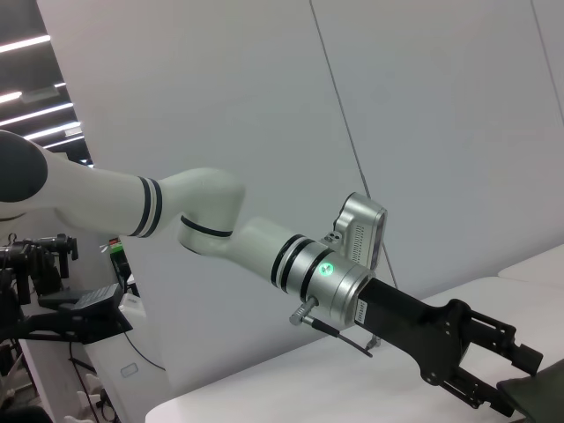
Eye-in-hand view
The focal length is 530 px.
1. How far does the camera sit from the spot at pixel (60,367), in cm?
about 303.2 cm
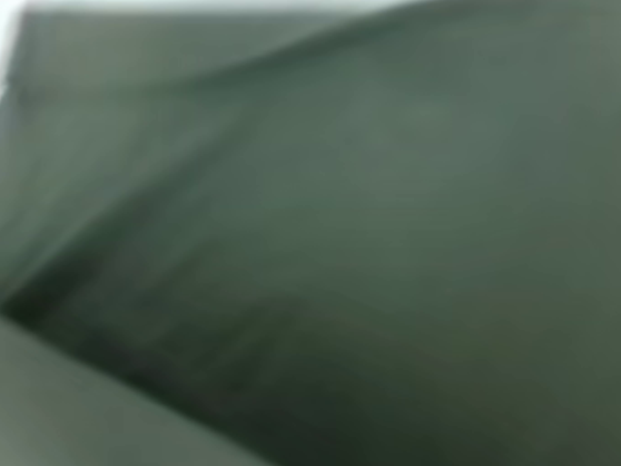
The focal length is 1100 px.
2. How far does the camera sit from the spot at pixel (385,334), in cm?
about 41.7 cm
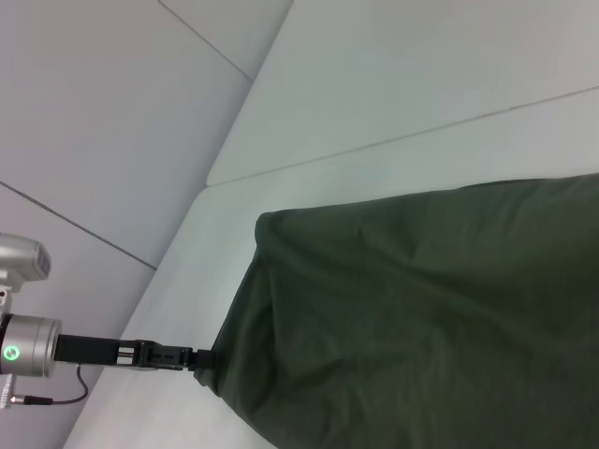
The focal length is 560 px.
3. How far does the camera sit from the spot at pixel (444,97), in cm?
about 56.3 cm
